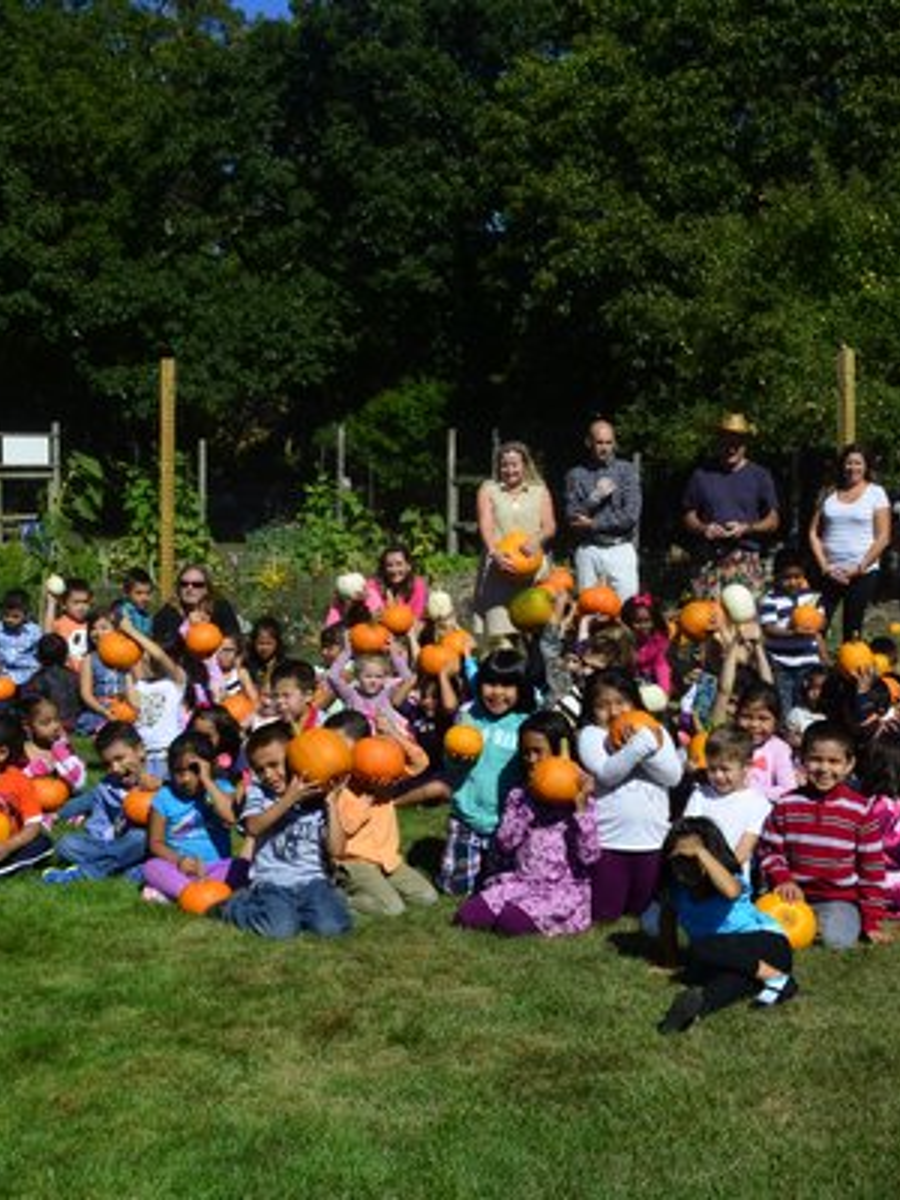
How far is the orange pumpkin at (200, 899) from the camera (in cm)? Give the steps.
Endpoints: (177, 896), (230, 896)
Actual size ≈ 23.6 cm
Apparent size = 230 - 177 = 53 px
Focal length ≈ 1790 px
Depth = focal length * actual size / apparent size = 1790 * 23.6 / 53 = 797.1 cm
